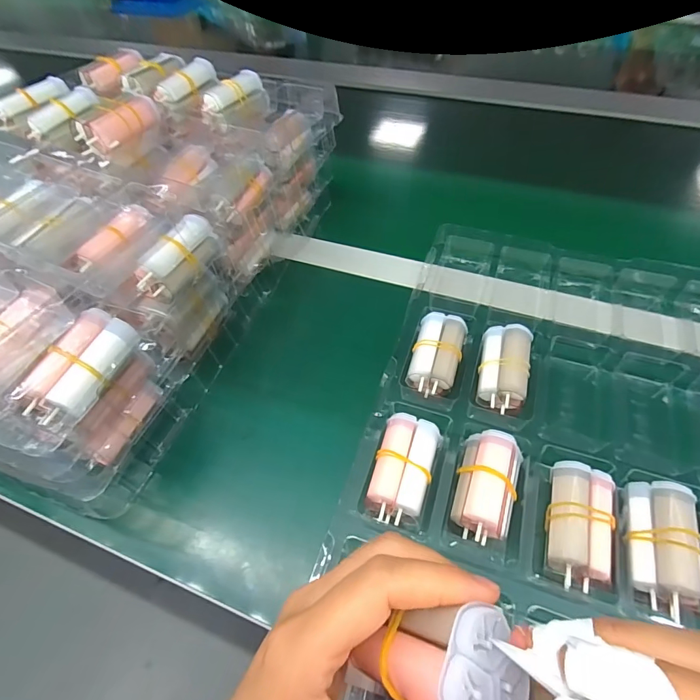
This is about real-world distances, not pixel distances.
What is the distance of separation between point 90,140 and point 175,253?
135 mm

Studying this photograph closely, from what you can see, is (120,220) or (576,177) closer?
(120,220)

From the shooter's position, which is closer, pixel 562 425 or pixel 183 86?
pixel 562 425

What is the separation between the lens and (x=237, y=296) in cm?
37.2

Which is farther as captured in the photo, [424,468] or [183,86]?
[183,86]

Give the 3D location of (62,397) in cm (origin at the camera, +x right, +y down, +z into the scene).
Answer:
(-15.7, 2.6, 22.5)

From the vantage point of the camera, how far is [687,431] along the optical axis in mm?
301

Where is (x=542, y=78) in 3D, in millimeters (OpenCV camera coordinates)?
(638, -898, 1362)

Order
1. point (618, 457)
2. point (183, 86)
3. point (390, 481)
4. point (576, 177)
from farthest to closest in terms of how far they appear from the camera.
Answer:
point (576, 177)
point (183, 86)
point (618, 457)
point (390, 481)

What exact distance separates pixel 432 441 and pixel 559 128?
56.65 inches

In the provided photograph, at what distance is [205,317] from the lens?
13.62 inches

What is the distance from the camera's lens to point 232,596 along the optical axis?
25.0 cm

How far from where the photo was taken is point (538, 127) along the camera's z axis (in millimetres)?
1365

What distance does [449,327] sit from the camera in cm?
32.9

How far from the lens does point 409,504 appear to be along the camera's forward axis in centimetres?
25.4

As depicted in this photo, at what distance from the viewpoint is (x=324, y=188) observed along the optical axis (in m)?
0.470

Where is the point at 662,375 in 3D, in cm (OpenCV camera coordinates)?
(24.8, 2.0, 32.6)

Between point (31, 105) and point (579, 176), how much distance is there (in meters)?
1.508

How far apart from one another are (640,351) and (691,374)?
3.7 centimetres

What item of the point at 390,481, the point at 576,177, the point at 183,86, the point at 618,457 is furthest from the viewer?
the point at 576,177

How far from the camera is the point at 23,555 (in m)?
0.921

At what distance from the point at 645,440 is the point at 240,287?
13.47 inches

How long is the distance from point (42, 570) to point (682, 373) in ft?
4.040
